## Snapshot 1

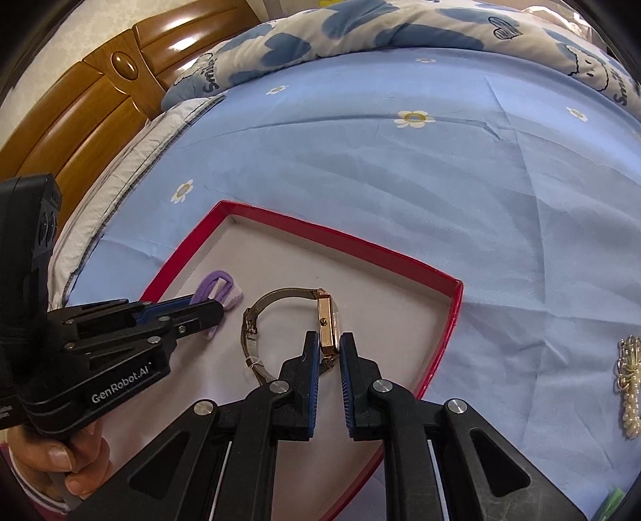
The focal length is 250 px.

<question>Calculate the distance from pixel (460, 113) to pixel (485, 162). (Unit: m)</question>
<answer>roughly 0.103m</answer>
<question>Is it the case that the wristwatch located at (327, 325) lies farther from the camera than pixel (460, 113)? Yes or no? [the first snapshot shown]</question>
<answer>no</answer>
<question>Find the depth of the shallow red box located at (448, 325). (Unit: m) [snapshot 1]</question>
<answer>roughly 0.102m</answer>
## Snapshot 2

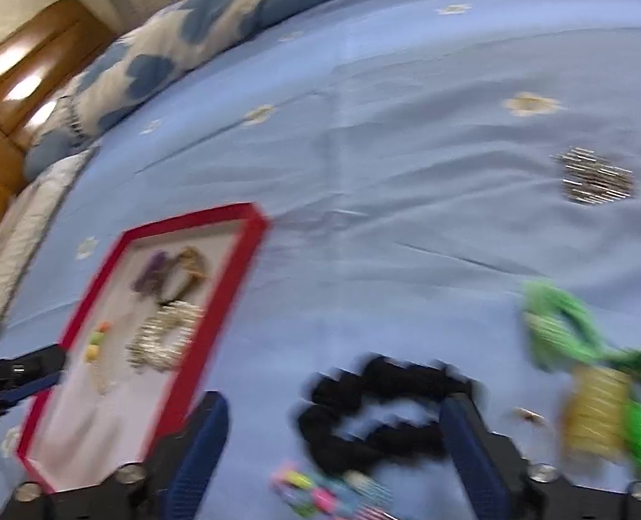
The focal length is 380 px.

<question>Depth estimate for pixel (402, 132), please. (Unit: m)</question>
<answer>roughly 0.323m</answer>
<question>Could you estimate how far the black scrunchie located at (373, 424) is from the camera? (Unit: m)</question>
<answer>roughly 0.167m</answer>
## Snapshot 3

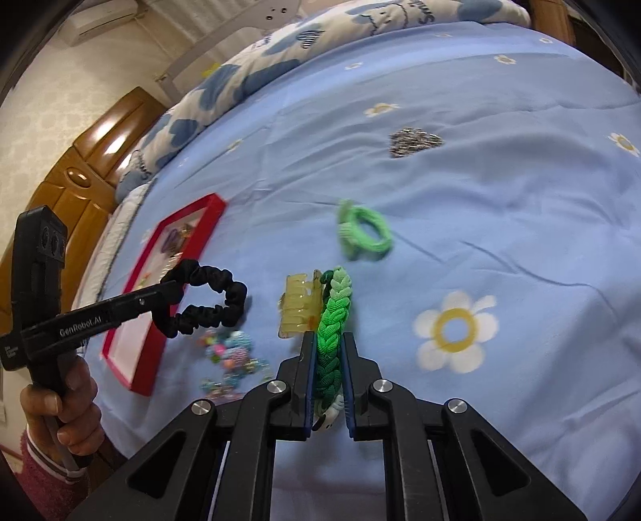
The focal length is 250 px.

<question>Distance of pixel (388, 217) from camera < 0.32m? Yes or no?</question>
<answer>yes</answer>
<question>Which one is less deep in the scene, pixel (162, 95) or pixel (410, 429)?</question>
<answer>pixel (410, 429)</answer>
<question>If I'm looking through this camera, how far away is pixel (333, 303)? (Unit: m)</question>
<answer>roughly 0.125m</answer>
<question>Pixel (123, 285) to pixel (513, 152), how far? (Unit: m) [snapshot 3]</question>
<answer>roughly 0.708m</answer>
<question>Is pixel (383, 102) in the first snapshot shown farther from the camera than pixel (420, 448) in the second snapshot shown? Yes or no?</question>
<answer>yes</answer>
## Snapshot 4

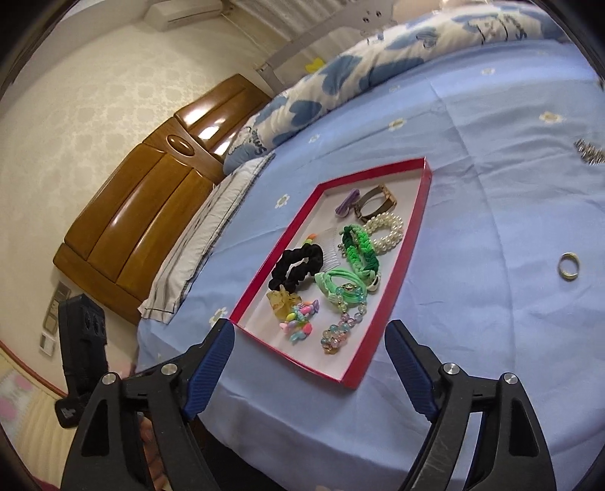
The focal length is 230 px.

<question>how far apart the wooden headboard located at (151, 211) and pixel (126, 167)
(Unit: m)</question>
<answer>roughly 0.284m</answer>
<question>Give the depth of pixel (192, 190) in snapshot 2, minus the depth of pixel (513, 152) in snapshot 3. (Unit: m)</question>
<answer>0.289m</answer>
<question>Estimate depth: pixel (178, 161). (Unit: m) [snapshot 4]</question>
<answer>roughly 1.012m</answer>
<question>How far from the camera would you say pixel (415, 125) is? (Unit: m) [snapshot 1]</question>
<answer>roughly 0.219m</answer>
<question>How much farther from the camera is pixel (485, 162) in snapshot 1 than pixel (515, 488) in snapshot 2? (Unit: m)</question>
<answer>0.108m</answer>
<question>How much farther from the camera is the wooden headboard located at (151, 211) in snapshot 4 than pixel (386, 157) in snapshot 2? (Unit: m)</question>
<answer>0.589m</answer>
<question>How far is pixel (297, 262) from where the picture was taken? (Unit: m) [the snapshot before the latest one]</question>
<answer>roughly 0.202m</answer>
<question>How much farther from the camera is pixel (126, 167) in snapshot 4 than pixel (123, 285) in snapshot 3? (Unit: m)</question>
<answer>0.384m</answer>
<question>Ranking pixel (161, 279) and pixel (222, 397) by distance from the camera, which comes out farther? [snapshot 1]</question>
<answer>pixel (161, 279)</answer>
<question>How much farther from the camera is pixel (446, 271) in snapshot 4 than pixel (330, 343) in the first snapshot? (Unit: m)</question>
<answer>0.068m</answer>
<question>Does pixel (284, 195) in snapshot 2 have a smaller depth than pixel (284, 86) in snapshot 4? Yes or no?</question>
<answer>yes</answer>
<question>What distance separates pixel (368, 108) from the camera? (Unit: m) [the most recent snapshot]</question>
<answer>roughly 0.578m</answer>
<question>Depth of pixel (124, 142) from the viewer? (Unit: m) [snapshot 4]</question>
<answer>roughly 0.838m</answer>
